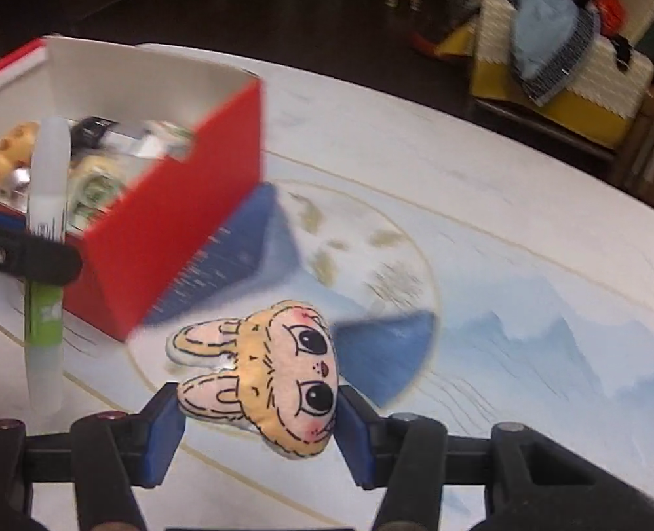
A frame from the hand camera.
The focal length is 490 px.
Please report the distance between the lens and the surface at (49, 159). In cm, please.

~16.5 cm

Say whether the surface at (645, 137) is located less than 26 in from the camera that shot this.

no

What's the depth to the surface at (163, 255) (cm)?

~32.9 cm

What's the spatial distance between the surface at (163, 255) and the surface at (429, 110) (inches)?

~15.4 in

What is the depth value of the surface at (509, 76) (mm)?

~1710 mm

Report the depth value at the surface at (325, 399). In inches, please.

~5.2 in

